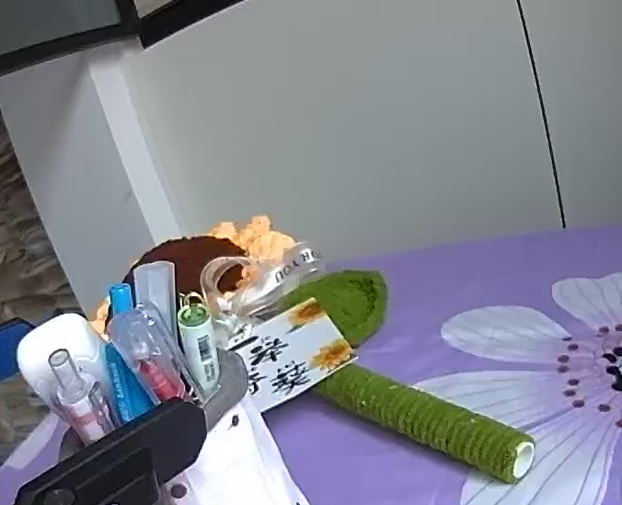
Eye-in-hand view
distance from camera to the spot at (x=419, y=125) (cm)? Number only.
65.5
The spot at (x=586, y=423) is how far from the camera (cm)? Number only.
22.3
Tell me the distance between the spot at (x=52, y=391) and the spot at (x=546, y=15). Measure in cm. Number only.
59.5
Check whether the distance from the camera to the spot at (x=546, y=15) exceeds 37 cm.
yes
